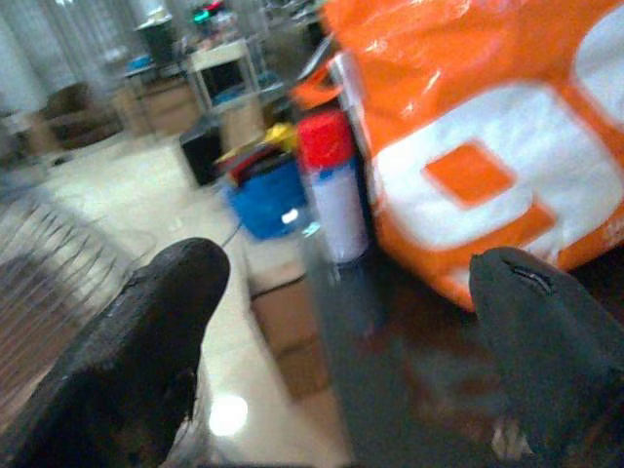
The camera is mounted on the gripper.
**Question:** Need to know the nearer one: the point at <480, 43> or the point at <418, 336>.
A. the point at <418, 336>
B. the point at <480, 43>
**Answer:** B. the point at <480, 43>

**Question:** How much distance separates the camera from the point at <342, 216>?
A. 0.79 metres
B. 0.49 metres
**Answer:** B. 0.49 metres

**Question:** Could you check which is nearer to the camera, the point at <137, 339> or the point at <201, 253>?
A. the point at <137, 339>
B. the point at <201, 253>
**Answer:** A. the point at <137, 339>

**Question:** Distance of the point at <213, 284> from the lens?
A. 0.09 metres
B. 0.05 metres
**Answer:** A. 0.09 metres

